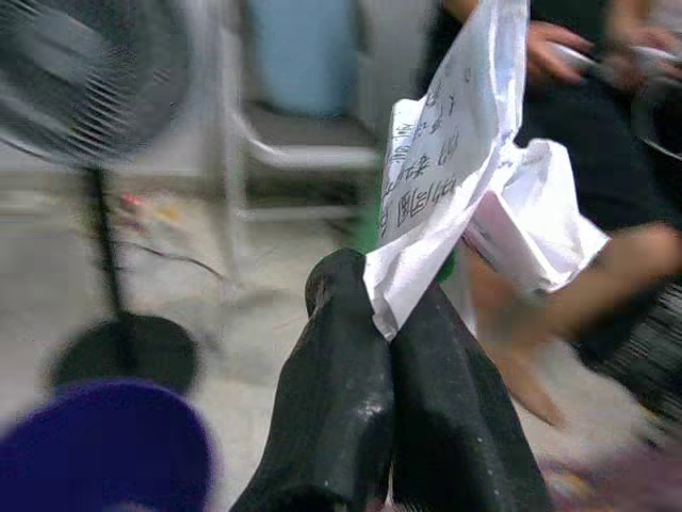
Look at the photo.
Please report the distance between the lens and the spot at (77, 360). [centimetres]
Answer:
In camera coordinates, the spot at (77, 360) has a depth of 88.6 centimetres.
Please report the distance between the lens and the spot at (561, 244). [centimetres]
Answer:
In camera coordinates, the spot at (561, 244) has a depth of 8.4 centimetres.
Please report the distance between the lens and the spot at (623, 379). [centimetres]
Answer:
In camera coordinates, the spot at (623, 379) has a depth of 106.1 centimetres.
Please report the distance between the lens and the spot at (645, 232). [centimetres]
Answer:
In camera coordinates, the spot at (645, 232) has a depth of 85.4 centimetres.
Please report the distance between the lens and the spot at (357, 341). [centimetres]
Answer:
In camera coordinates, the spot at (357, 341) has a depth of 6.0 centimetres.
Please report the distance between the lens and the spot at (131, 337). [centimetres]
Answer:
In camera coordinates, the spot at (131, 337) has a depth of 86.8 centimetres.
